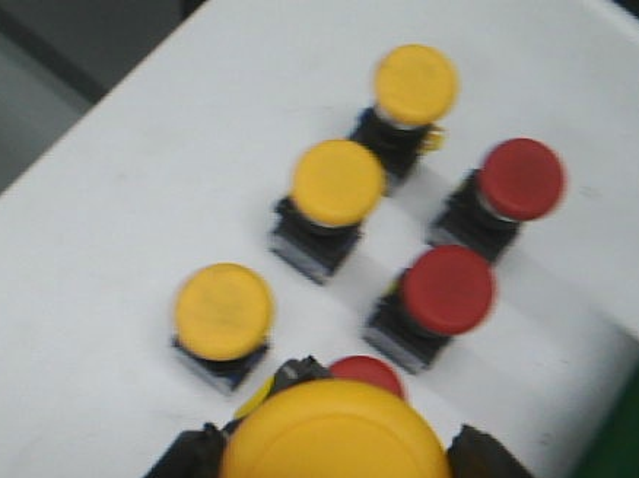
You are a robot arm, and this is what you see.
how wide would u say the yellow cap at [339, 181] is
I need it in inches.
roughly 1.4 inches

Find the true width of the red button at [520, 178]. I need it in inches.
roughly 1.4 inches

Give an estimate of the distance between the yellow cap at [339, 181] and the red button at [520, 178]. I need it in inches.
roughly 3.0 inches

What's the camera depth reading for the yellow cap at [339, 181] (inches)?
roughly 11.3 inches

